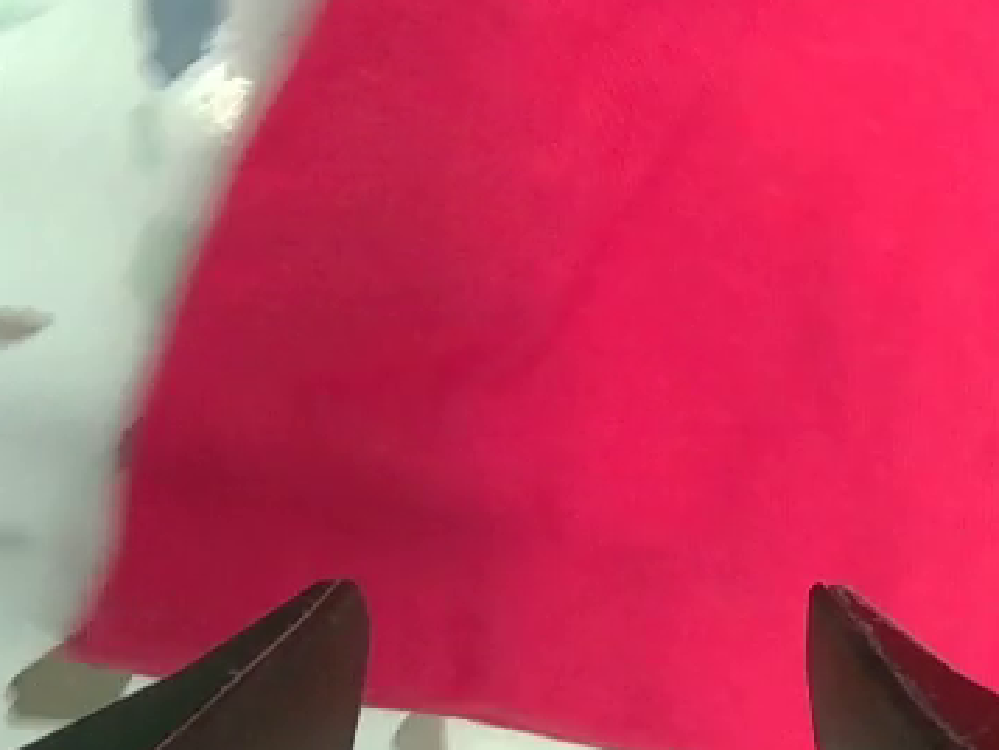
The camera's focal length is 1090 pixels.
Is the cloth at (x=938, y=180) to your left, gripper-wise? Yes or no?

no

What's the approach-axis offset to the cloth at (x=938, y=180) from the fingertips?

12.0 centimeters

